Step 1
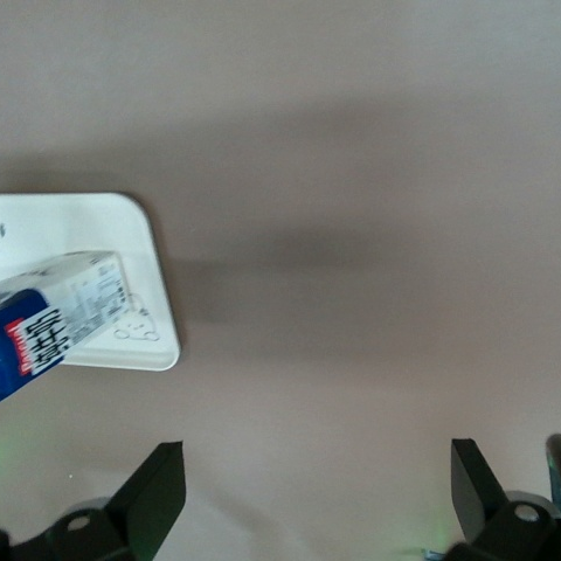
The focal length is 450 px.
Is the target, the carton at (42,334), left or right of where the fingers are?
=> Left
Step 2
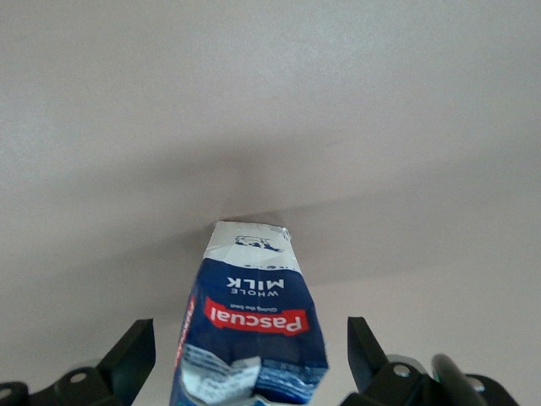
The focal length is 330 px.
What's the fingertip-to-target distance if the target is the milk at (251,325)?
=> ~0.1 cm
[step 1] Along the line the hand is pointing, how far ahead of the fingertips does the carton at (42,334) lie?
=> ~24.0 cm
